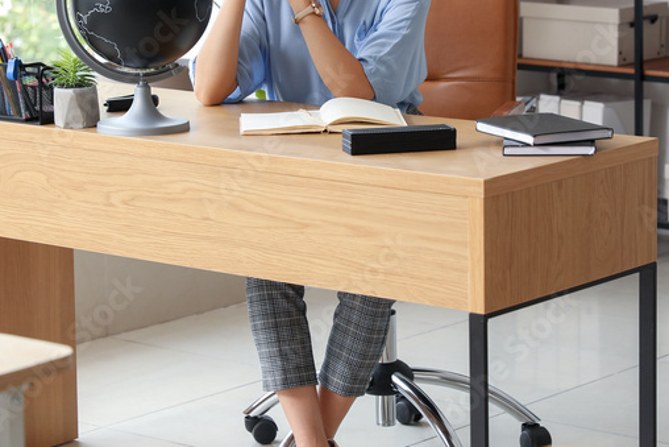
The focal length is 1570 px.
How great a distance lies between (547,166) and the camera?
2454 millimetres

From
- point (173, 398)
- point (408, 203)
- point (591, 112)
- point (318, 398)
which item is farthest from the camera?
point (591, 112)

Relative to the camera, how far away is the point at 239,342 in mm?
4205

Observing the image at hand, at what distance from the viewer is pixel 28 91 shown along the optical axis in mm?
2927

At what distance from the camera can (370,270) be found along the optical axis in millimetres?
2537

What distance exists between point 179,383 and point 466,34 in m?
1.11

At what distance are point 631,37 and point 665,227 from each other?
63cm

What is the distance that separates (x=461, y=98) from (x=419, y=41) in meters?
0.44

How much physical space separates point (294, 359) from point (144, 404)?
34.2 inches

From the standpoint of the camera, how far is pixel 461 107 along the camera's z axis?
11.5 ft

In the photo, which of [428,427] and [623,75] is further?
[623,75]

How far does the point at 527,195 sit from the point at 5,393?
982 millimetres

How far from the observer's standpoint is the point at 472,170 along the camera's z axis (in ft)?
7.95

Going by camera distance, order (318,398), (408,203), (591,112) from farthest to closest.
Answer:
1. (591,112)
2. (318,398)
3. (408,203)

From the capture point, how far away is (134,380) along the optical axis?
389 cm

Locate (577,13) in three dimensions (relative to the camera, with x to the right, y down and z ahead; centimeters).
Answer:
(79, -68, 505)

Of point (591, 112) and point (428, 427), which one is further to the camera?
point (591, 112)

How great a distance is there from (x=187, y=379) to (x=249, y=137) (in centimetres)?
128

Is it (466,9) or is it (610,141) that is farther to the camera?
(466,9)

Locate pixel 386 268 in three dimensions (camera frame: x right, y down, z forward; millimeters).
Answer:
(83, 71, 2514)

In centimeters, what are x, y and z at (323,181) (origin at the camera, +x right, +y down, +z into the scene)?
(-2, -7, 255)

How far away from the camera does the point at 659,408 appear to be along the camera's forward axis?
11.7 feet

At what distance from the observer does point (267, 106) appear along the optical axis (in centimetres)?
309
